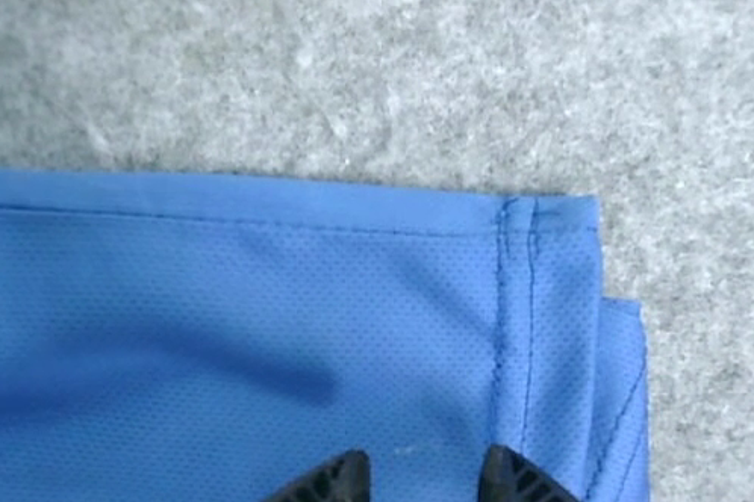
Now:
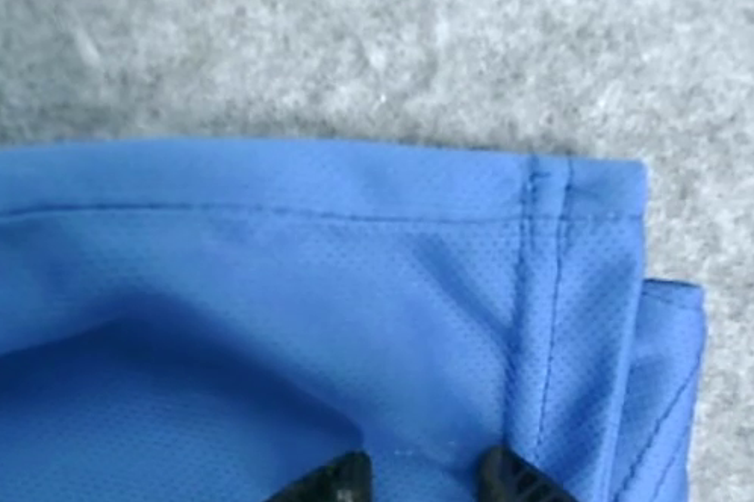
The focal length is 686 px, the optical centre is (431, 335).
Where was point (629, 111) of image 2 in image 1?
[557, 157]
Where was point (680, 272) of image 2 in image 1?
[614, 291]
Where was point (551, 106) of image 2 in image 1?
[491, 158]
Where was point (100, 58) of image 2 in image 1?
[109, 144]
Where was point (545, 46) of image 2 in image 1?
[482, 109]
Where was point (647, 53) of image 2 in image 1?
[569, 109]
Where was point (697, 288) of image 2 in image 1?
[634, 300]
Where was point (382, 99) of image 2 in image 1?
[346, 162]
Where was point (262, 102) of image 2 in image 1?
[246, 171]
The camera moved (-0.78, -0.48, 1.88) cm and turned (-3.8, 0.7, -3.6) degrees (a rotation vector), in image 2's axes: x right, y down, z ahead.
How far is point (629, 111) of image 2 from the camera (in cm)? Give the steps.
Match in image 1: (557, 157)
Lens distortion: small
With the camera's turn undone = (557, 157) rotated by (3.8, -0.7, 3.6) degrees = (563, 116)
Shift in x = 563 - 629 = -66 px
Pixels from centre = 563 - 431 = 132 px
Depth = (focal length × move right - pixels from centre × move ahead) / shift = (686 × (-0.78) - 132 × 1.88) / (-66) = (-535.08 - 248.16) / (-66) = -783.24 / (-66) = 11.9 cm
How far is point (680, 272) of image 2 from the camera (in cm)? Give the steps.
Match in image 1: (614, 291)
Lens distortion: small
With the camera's turn undone = (614, 291) rotated by (3.8, -0.7, 3.6) degrees = (610, 257)
Shift in x = 610 - 680 = -70 px
Pixels from centre = 610 - 431 = 179 px
Depth = (focal length × move right - pixels from centre × move ahead) / shift = (686 × (-0.78) - 179 × 1.88) / (-70) = (-535.08 - 336.52) / (-70) = -871.6 / (-70) = 12.5 cm
